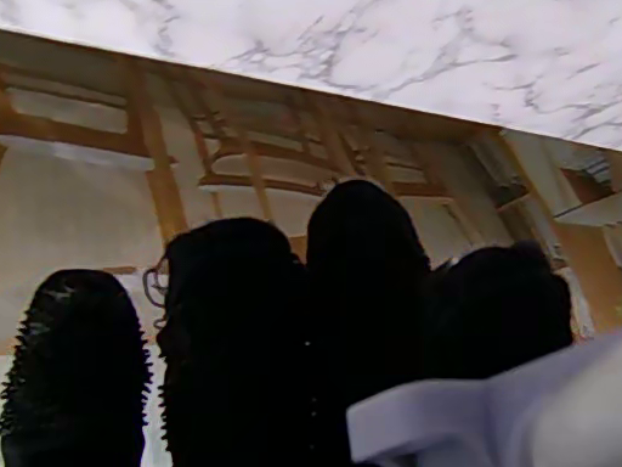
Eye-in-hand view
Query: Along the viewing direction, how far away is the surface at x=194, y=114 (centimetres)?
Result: 70.0 centimetres
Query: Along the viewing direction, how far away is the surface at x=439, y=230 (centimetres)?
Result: 79.8 centimetres
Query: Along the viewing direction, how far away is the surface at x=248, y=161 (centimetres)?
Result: 69.8 centimetres
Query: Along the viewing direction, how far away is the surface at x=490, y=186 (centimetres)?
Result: 93.1 centimetres
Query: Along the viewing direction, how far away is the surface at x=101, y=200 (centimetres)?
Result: 59.8 centimetres
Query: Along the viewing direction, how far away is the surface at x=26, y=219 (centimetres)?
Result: 56.1 centimetres
